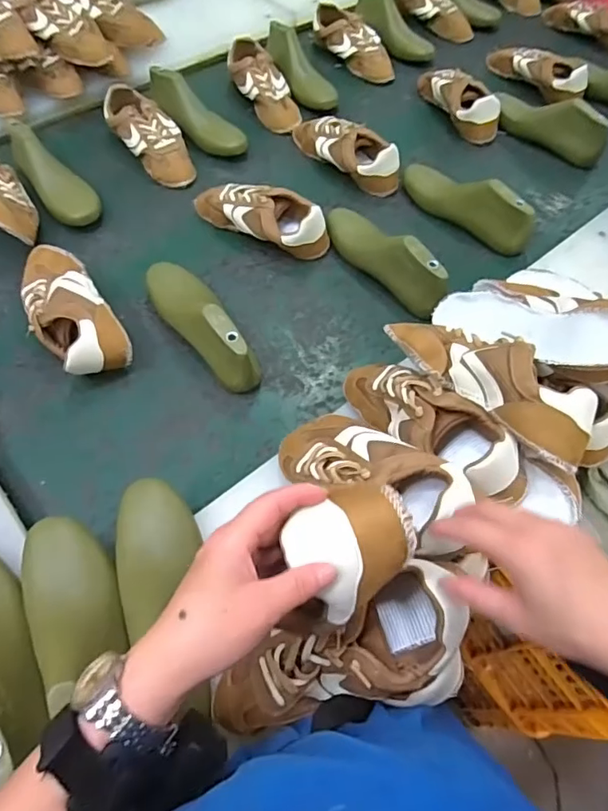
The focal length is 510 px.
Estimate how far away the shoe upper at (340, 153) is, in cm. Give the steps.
Edges: (298, 126), (399, 188)
True size: about 21.6 cm
Size in the image = sqrt((399 - 298)^2 + (188 - 126)^2) = 119 px
Depth = focal length * true size / size in the image = 510 * 21.6 / 119 = 92.6 cm
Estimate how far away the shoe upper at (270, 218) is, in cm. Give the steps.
Edges: (197, 196), (330, 247)
True size: about 23.3 cm
Size in the image = sqrt((330 - 197)^2 + (247 - 196)^2) = 142 px
Depth = focal length * true size / size in the image = 510 * 23.3 / 142 = 83.7 cm
